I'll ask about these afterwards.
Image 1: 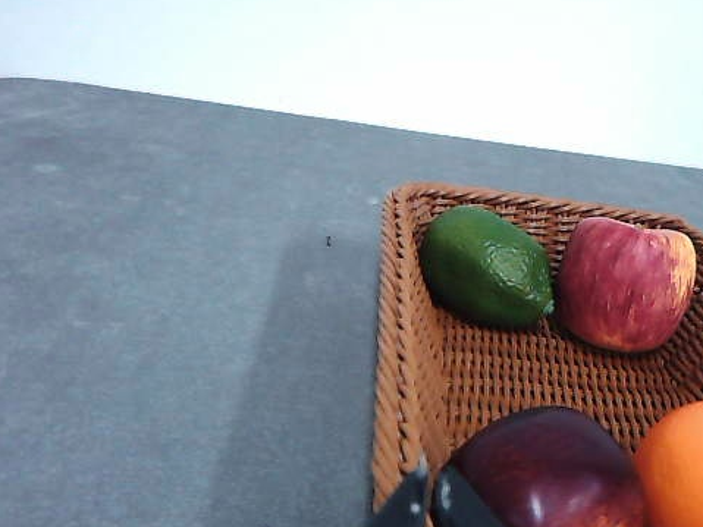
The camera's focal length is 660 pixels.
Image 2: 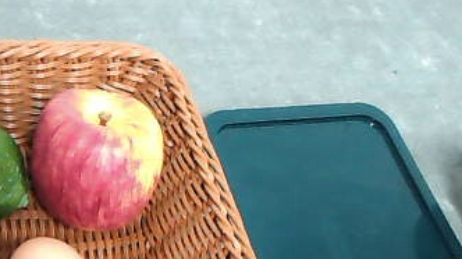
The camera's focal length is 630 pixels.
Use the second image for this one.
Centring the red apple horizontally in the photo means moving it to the right.
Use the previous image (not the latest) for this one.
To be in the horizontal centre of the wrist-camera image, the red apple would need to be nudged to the left.
